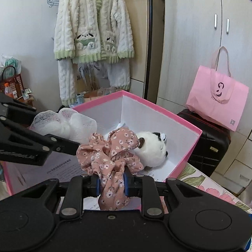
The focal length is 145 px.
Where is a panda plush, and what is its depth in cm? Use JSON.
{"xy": [152, 149], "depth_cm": 24.9}
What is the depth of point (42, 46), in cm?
106.0
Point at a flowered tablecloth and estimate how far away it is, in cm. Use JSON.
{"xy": [211, 186], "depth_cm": 24.8}
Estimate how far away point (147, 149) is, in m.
0.250
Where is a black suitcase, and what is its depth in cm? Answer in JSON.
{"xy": [205, 143], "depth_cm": 62.7}
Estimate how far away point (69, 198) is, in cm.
6.7
